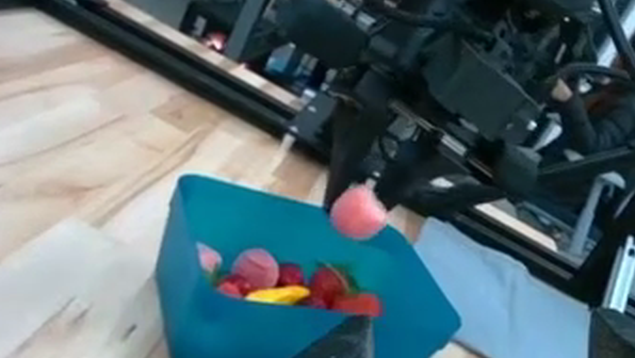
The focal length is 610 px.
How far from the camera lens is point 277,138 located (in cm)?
73.6

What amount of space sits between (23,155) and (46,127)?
54 millimetres

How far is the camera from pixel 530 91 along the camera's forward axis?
0.329 m

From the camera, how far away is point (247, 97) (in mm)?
776

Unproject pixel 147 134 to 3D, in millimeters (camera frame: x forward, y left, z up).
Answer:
(597, 151, 39)

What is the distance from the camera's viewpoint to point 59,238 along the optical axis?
417 millimetres

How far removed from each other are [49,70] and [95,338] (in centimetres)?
34.8

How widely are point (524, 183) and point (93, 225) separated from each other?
292mm

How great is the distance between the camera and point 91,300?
1.243 feet

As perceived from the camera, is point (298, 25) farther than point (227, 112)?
No

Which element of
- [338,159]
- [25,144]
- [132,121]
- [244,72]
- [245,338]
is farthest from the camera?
[244,72]

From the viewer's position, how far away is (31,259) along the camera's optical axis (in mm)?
389

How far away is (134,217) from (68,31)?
1.115 feet

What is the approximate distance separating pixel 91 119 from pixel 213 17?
6.816 feet

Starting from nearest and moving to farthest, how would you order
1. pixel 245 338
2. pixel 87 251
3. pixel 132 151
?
pixel 245 338
pixel 87 251
pixel 132 151

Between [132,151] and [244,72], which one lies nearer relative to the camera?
[132,151]

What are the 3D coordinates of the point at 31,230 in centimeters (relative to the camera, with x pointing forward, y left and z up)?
(41.2, 17.5, -3.4)

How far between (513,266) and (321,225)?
1.156ft

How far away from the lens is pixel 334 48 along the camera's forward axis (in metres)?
0.345

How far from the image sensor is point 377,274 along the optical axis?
48.1 centimetres

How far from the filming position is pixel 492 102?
1.052ft

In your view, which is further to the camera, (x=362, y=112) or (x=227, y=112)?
(x=227, y=112)

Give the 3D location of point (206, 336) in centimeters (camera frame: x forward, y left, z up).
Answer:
(33.9, 5.9, -8.6)
